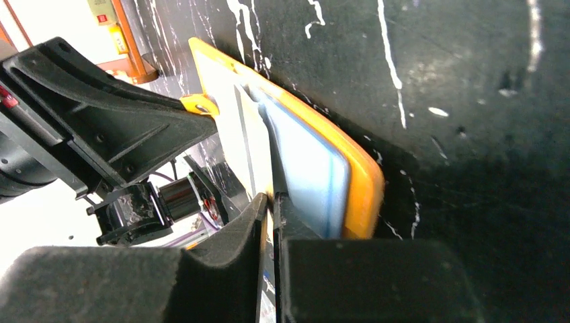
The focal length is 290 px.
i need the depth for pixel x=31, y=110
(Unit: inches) 6.6in
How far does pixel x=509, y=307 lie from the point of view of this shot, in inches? 2.7in
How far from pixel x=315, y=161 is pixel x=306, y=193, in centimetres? 1.9cm
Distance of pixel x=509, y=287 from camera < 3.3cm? No
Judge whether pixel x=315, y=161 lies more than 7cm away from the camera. Yes
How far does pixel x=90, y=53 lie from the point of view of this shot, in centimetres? 51.2cm
